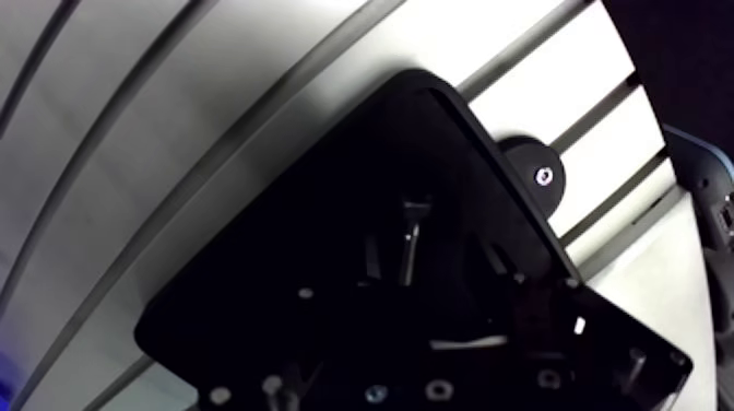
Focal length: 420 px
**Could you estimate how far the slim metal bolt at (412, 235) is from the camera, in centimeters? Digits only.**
17.6

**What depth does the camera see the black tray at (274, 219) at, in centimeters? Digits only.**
18.1

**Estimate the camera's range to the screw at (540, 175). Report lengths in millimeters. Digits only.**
172

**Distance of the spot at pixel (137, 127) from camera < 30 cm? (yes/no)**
Yes

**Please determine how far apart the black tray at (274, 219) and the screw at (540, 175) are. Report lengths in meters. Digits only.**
0.119

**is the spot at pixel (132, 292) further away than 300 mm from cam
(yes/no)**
No

